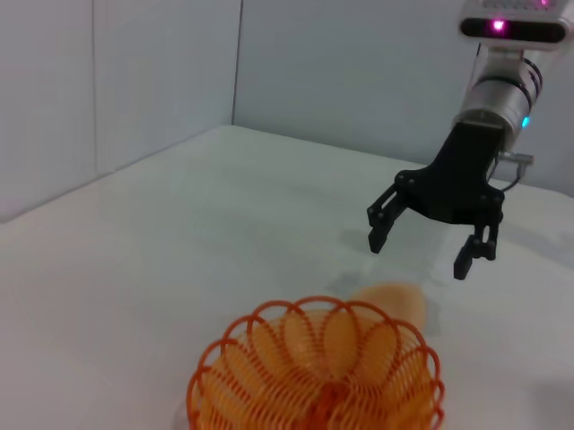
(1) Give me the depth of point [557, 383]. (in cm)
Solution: 43.3 cm.
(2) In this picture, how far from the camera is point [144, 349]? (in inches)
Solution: 16.1 in.
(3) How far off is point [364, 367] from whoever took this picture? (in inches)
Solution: I'd say 15.4 in.
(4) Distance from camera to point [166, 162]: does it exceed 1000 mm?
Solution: no
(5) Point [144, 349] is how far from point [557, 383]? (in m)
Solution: I'd say 0.321 m.
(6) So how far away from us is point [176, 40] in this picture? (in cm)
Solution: About 74.3 cm from the camera.
